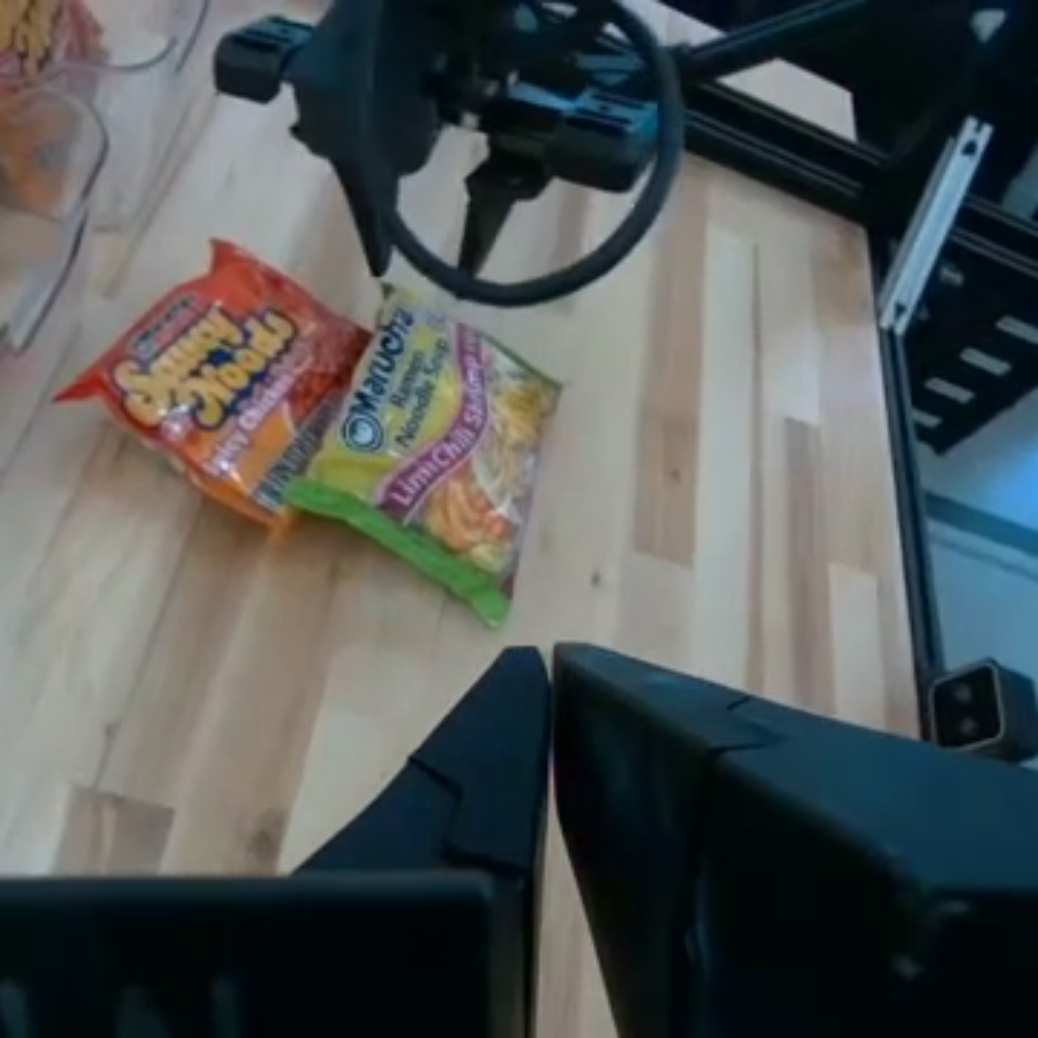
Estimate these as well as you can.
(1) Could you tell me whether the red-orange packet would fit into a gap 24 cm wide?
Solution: yes
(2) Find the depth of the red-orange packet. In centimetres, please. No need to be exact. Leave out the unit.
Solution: 42
